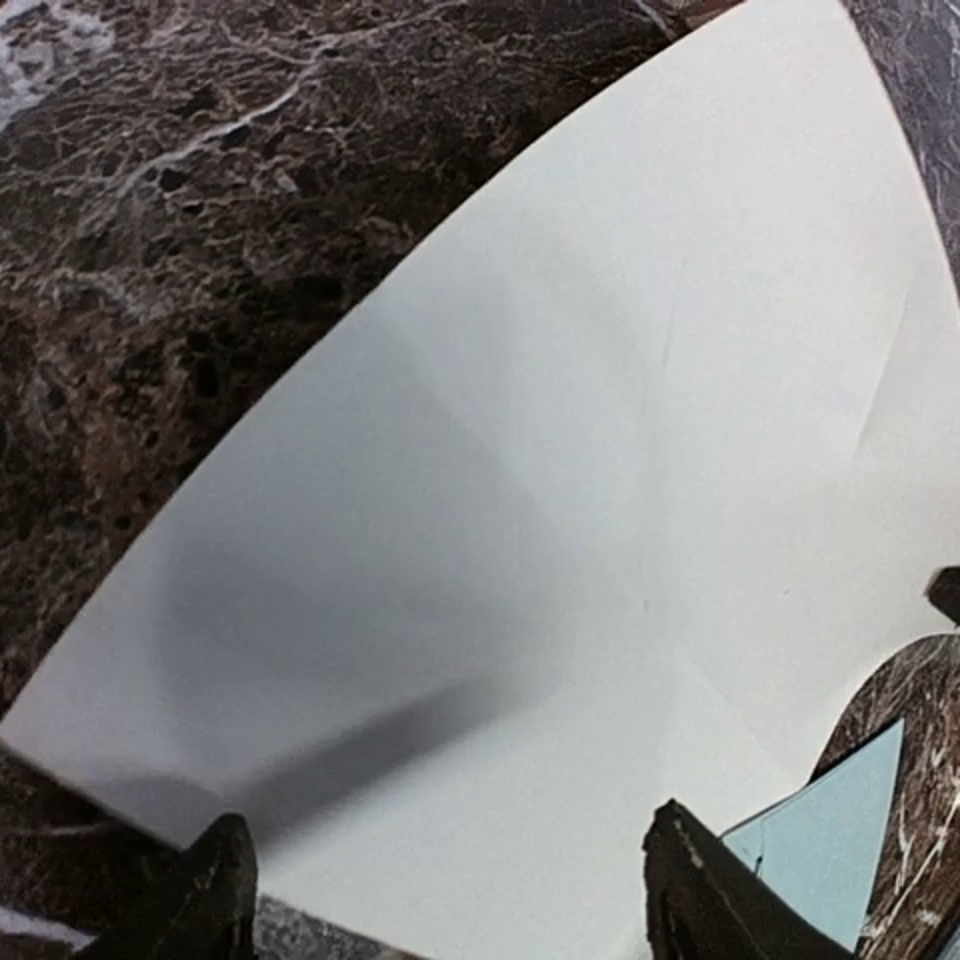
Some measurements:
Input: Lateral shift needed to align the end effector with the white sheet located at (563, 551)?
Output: 2.0 centimetres right
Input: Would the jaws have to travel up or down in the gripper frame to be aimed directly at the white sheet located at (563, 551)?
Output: up
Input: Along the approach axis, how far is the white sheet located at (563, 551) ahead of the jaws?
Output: ~4.6 centimetres
